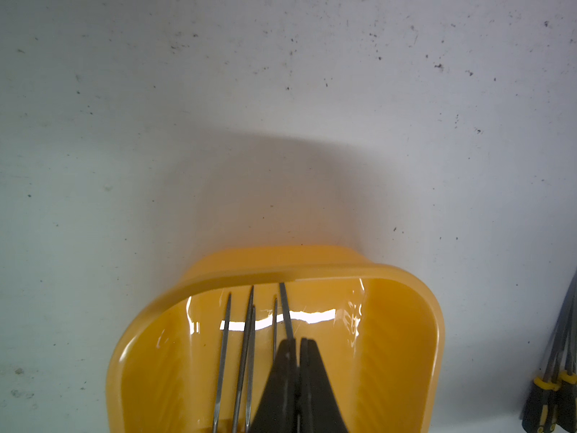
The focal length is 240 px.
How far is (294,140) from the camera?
16.1 centimetres

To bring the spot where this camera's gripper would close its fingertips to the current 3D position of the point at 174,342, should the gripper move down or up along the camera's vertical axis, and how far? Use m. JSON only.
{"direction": "down", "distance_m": 0.029}

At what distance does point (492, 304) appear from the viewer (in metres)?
0.225

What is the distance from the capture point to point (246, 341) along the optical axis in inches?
7.07

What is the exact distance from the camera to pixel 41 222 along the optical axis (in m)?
0.147

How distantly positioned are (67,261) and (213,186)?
9.6cm

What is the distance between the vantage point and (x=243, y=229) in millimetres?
167

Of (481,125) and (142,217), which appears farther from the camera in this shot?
(481,125)

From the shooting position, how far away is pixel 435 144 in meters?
0.179

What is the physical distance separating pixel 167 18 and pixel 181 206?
0.324 feet

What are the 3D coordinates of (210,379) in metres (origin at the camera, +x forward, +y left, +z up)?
(0.185, 0.058, -0.113)

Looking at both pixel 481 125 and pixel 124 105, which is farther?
pixel 481 125

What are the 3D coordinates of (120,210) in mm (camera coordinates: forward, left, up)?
(153, 102, 3)

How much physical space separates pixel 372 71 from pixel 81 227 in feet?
0.670

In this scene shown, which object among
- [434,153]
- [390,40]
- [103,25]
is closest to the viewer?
[103,25]

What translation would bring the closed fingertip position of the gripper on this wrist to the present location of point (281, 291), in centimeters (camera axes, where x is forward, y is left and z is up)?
(8.2, 1.0, -0.1)

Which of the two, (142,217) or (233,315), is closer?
(142,217)

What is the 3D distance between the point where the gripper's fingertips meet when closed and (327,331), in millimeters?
107

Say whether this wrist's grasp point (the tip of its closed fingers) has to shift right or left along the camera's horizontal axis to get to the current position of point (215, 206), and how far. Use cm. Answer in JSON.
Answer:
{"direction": "left", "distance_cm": 5.3}

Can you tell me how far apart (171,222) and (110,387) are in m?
0.083

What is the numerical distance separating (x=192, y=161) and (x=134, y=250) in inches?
2.54

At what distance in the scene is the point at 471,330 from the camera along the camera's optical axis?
0.228m

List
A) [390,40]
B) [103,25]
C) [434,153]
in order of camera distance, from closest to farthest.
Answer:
1. [103,25]
2. [390,40]
3. [434,153]

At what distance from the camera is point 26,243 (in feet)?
0.487

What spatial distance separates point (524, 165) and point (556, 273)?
12.4 centimetres

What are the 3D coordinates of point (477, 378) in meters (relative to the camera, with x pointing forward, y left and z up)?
(0.244, -0.197, -0.158)

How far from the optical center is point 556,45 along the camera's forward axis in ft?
0.587
